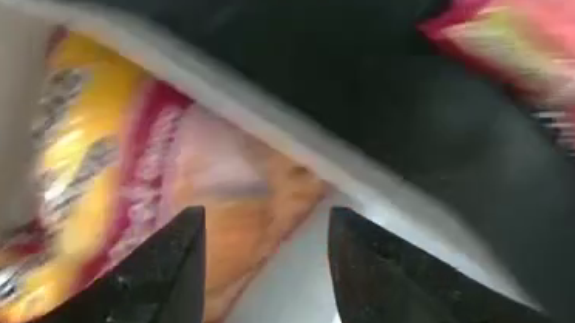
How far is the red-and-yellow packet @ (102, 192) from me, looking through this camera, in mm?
Approximately 151 millimetres
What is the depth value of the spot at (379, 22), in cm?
Approximately 17.4 centimetres
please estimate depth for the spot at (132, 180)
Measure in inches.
Approximately 5.8 inches
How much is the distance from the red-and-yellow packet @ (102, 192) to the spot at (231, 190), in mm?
Approximately 41 millimetres
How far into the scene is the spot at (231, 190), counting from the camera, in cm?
Approximately 14.8 centimetres
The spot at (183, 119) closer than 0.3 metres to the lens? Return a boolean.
True
